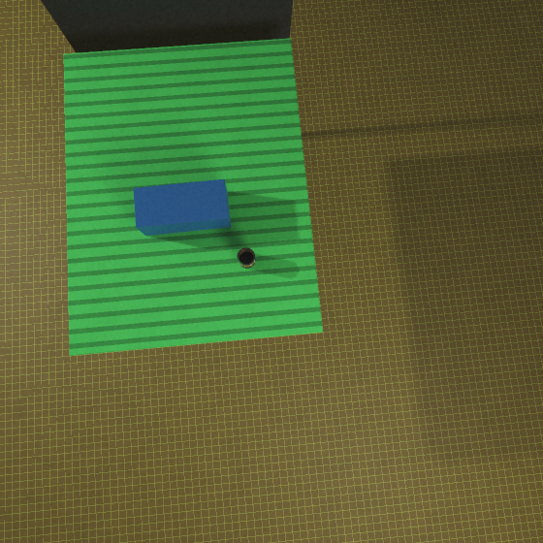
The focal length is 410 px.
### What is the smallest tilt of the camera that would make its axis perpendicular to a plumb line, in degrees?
81°

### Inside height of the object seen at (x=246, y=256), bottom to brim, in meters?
0.042 m

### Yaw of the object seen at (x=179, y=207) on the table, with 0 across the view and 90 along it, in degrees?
6°

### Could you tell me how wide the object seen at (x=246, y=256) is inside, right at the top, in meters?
0.033 m

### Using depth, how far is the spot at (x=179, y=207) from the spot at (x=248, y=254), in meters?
0.186 m

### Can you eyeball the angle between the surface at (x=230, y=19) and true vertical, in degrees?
0°

